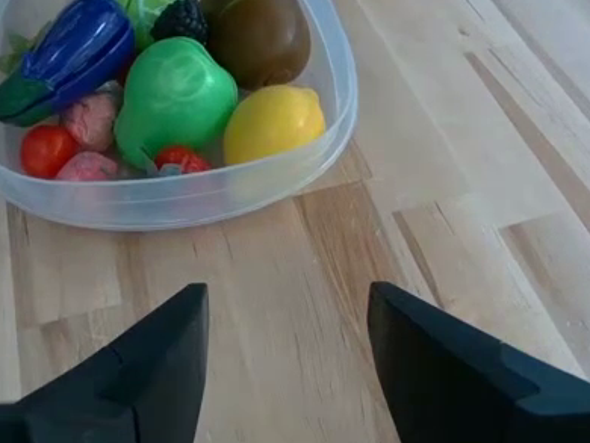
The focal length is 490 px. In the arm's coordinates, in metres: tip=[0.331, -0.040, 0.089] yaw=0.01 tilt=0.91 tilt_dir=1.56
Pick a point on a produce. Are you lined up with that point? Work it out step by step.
Produce: pixel (250, 6)
Spot straight below the gripper: (269, 398)
Gap right in the image: about -0.008 m
Gap up in the image: about 0.162 m
Image right, in the arm's axes = (cos(yaw), sin(yaw)) = (cos(0.01), sin(0.01)) = (1.000, 0.010)
Image up, in the arm's axes = (-sin(yaw), cos(yaw)) = (-0.010, 1.000)
Move = gap right * image right + gap up * image up = -0.008 * (1.000, 0.010) + 0.162 * (-0.010, 1.000) = (-0.010, 0.162) m
Target = tip + move = (0.331, -0.040) + (-0.010, 0.162) = (0.321, 0.122) m
Length of the move = sqrt((-0.010)^2 + 0.162^2) = 0.162 m
Lined up (within 0.02 m)? 0.162 >= 0.02, so no
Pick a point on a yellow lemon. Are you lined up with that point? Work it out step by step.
Yellow lemon: pixel (277, 121)
Spot straight below the gripper: (269, 398)
Gap right in the image: about 0.003 m
Gap up in the image: about 0.101 m
Image right, in the arm's axes = (cos(yaw), sin(yaw)) = (cos(0.01), sin(0.01)) = (1.000, 0.010)
Image up, in the arm's axes = (-sin(yaw), cos(yaw)) = (-0.010, 1.000)
Move = gap right * image right + gap up * image up = 0.003 * (1.000, 0.010) + 0.101 * (-0.010, 1.000) = (0.002, 0.101) m
Target = tip + move = (0.331, -0.040) + (0.002, 0.101) = (0.333, 0.061) m
Length of the move = sqrt(0.002^2 + 0.101^2) = 0.101 m
Lined up (within 0.02 m)? 0.101 >= 0.02, so no
